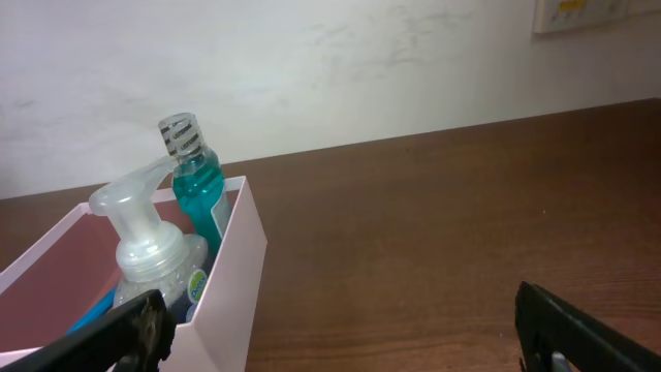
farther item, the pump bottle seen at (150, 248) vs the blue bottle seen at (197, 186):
blue bottle
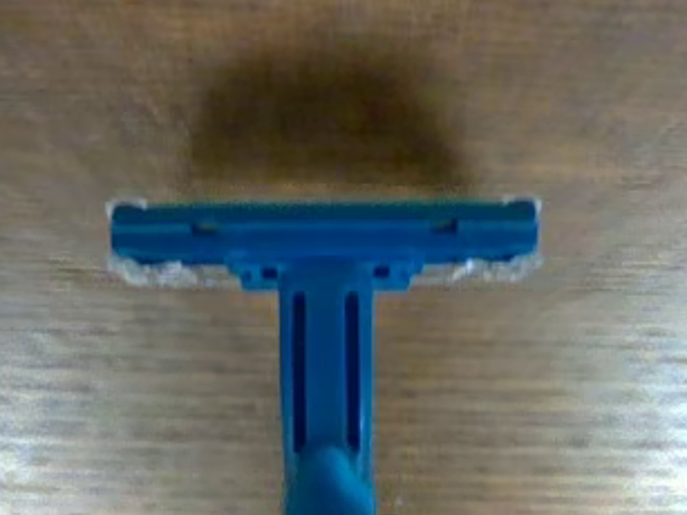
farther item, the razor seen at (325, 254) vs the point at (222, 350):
point at (222, 350)
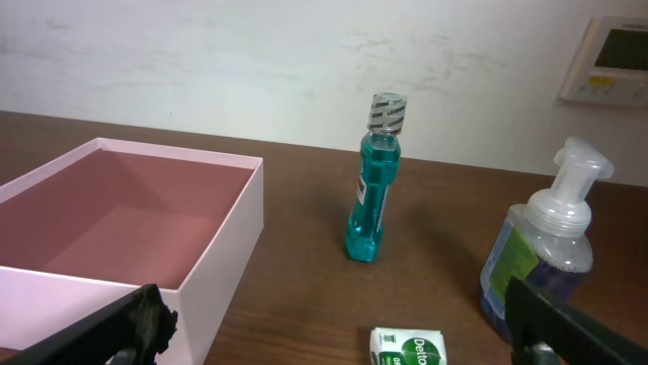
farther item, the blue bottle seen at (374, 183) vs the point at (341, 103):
point at (341, 103)
